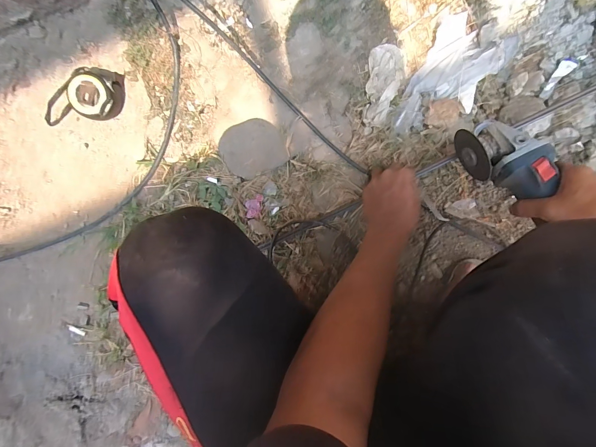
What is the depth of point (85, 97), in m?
0.478
